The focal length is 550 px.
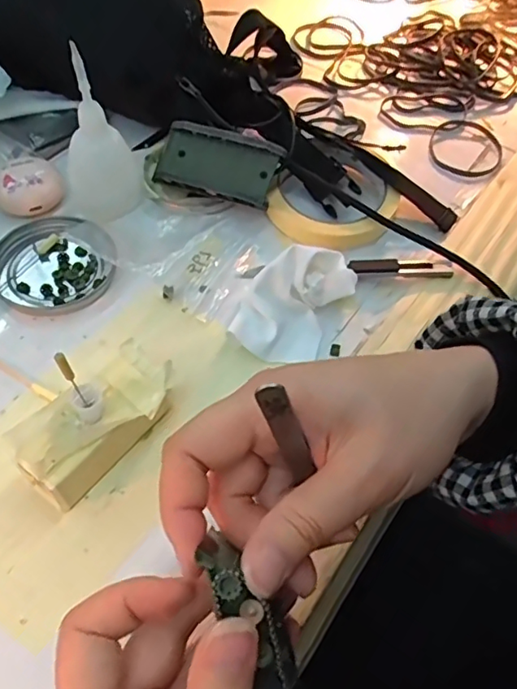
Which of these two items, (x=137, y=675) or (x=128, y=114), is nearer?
(x=137, y=675)

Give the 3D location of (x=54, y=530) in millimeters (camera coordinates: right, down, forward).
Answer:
(-101, 92, 275)

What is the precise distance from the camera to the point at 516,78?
52.1cm

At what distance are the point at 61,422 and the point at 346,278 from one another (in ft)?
0.61

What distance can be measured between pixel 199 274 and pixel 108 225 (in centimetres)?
7.6

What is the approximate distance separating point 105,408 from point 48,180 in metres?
0.20

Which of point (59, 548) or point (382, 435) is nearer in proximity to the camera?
point (382, 435)

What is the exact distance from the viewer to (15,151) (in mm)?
424

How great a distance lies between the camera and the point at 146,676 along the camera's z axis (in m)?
0.19

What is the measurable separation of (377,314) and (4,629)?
266 millimetres

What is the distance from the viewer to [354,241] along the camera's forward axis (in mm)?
390

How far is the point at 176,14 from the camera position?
41.1 cm

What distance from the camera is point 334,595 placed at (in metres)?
0.27

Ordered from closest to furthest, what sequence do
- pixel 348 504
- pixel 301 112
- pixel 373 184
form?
pixel 348 504
pixel 373 184
pixel 301 112

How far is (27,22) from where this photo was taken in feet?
1.41

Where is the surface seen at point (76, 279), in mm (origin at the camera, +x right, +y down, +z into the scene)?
(-119, -42, 362)

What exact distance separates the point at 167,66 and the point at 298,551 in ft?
1.16

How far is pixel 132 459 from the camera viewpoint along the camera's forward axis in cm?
29.6

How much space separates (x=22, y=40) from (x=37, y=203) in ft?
0.52

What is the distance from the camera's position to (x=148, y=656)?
0.645ft

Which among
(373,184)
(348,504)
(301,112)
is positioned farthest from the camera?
(301,112)

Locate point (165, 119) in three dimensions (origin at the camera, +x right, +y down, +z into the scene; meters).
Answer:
(-0.071, -0.173, 0.426)

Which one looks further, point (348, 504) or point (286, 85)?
point (286, 85)
